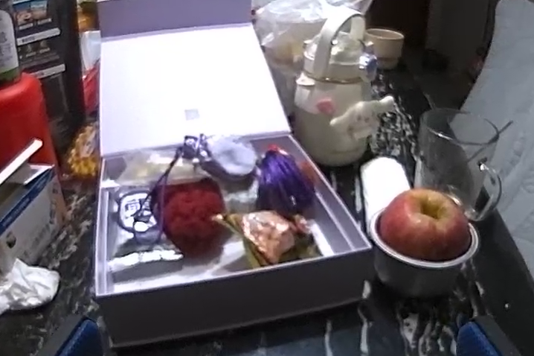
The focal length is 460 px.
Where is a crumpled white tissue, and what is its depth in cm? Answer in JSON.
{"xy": [22, 285], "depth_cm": 36.3}
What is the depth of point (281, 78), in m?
0.67
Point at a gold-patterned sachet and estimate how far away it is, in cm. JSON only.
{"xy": [268, 234], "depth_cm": 39.1}
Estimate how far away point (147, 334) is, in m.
0.34
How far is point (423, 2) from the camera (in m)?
3.67
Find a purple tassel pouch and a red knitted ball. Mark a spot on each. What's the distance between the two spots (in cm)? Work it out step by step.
Purple tassel pouch: pixel (282, 183), depth ≈ 43.4 cm
Red knitted ball: pixel (193, 216), depth ≈ 41.1 cm
Offset in the image plane ≈ 8.7 cm
Depth offset = 43.4 - 41.1 = 2.3 cm
Total distance = √(offset in the image plane² + depth offset²) = √(8.7² + 2.3²) = 9.0 cm
